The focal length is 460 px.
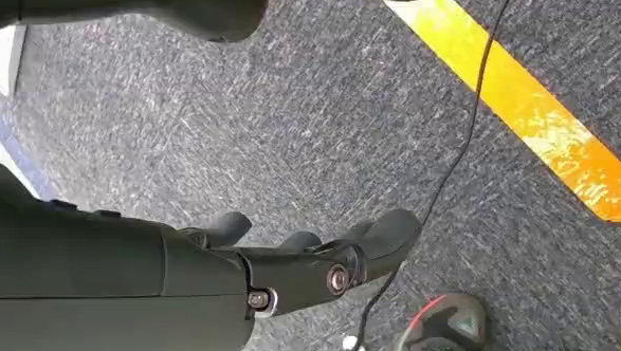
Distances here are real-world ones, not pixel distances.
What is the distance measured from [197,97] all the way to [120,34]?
0.287 m

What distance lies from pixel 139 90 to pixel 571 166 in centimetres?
96.3

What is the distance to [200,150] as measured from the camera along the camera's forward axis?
1088 millimetres

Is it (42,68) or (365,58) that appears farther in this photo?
(42,68)

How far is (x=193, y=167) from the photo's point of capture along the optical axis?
1.119 metres

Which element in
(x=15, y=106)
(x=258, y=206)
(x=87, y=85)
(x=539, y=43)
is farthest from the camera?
(x=15, y=106)

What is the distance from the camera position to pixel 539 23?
2.048 ft

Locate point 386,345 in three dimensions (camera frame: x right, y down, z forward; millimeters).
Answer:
(157, 352, 936)

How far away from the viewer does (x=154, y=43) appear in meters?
1.062

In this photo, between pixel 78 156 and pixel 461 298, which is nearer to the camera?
pixel 461 298

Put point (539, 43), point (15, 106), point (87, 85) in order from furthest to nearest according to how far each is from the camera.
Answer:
point (15, 106), point (87, 85), point (539, 43)

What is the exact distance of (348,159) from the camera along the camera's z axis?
2.816 ft

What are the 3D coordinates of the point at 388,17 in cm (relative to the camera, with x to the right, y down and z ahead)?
(12.2, -24.9, 73.6)

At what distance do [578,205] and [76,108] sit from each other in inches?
51.18

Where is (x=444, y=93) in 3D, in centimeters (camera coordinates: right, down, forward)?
(20.7, -12.6, 72.2)

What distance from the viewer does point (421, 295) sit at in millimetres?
858

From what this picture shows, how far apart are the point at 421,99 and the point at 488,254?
27.7 cm

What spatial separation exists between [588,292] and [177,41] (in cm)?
92.0

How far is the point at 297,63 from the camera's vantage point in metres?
0.859

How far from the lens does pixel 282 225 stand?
3.308 ft

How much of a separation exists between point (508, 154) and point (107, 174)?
113.2 centimetres

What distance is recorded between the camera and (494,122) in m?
0.693

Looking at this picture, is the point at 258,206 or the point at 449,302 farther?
the point at 258,206
